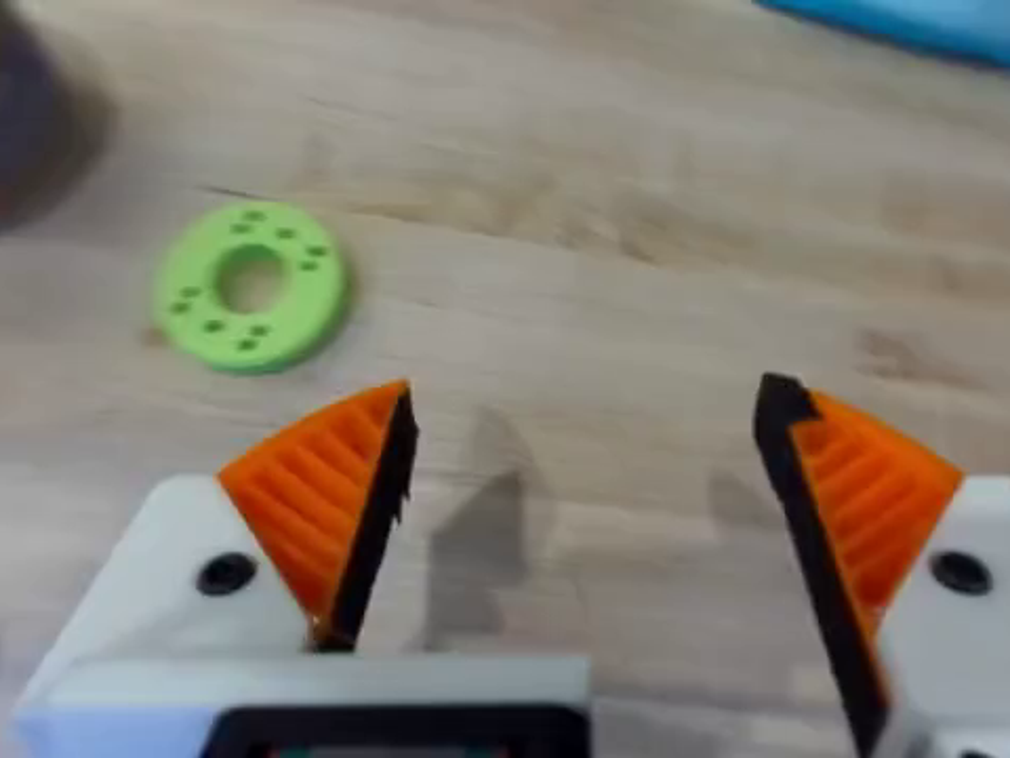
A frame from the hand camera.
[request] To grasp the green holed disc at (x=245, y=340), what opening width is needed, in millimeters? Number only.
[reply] 90
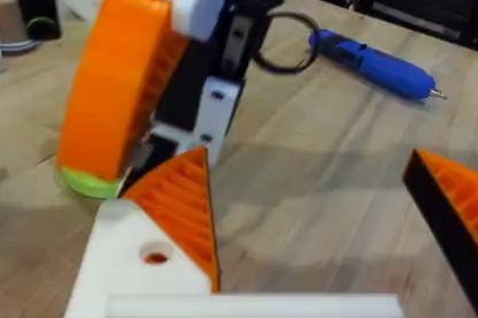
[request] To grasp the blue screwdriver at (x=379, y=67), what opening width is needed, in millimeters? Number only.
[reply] 44
